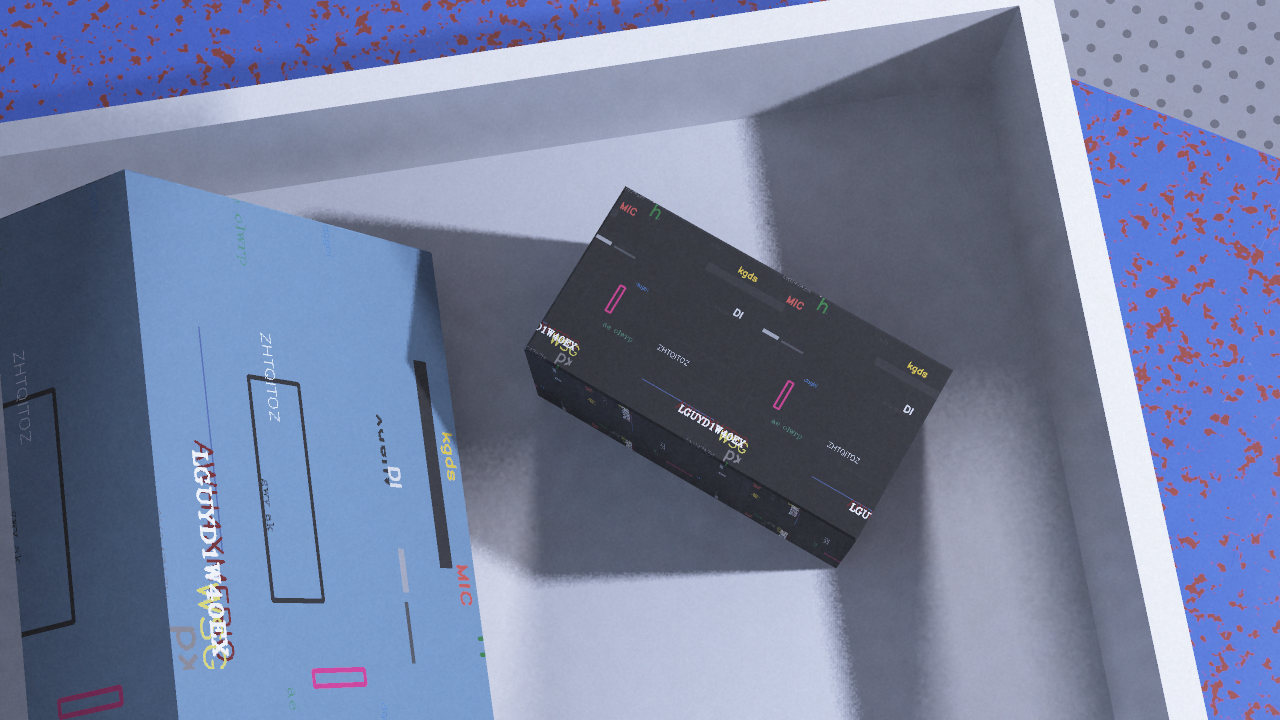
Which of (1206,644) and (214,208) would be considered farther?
(1206,644)

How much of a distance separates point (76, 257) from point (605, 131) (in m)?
0.219

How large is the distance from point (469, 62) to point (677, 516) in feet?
0.572

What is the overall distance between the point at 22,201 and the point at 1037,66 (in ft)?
1.171

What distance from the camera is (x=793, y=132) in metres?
0.722

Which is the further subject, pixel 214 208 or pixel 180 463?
pixel 214 208

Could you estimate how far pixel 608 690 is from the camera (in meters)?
0.678

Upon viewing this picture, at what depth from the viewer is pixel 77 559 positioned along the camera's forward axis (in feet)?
1.807

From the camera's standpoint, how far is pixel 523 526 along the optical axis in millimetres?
691

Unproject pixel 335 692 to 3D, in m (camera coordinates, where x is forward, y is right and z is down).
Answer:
(0.582, -0.091, 0.099)

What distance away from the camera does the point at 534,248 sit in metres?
0.714

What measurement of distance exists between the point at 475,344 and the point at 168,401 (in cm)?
17.2

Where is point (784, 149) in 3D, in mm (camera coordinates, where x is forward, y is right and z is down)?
(721, 53, -78)

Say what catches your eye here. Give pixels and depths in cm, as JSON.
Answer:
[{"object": "box", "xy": [733, 376], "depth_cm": 62.6}]

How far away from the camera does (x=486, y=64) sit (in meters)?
0.653

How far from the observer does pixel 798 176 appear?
28.29 inches

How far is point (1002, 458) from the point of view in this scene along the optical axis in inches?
27.33

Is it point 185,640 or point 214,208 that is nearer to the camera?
point 185,640
